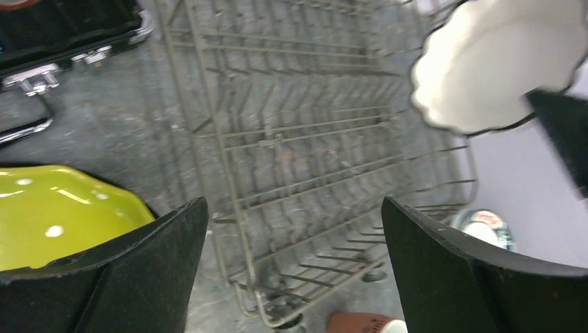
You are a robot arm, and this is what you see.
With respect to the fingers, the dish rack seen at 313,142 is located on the right.
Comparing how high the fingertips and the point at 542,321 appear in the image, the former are higher.
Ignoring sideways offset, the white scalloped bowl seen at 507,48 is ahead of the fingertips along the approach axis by 147 millimeters.
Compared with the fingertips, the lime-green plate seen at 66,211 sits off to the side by 165 millimeters to the left.
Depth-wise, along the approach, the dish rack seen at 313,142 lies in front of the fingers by 204 millimeters.
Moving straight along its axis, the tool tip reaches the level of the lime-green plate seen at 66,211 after 31 millimeters.
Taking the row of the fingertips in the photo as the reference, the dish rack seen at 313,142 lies above it.
